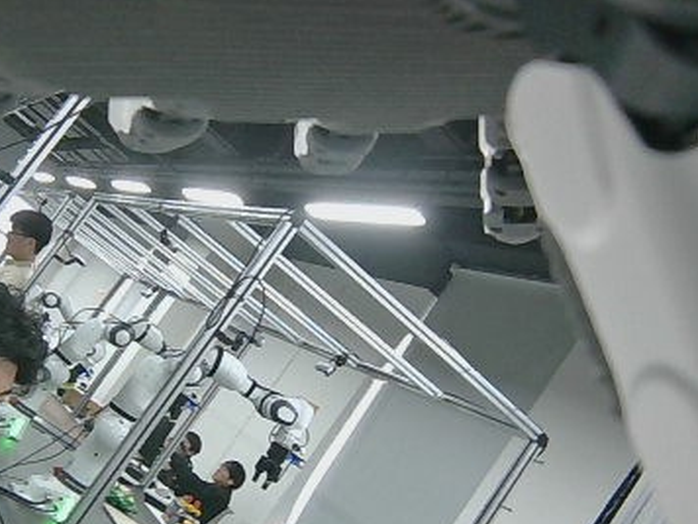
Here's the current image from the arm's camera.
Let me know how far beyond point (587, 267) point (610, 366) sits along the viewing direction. around 0.025m
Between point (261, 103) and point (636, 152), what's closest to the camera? point (636, 152)
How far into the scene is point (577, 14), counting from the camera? around 0.096m
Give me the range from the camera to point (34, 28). around 0.108m
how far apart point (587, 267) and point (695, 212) around 0.014m
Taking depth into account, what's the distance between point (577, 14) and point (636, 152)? around 0.017m
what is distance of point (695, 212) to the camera around 0.102m
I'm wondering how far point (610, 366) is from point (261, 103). around 0.064m
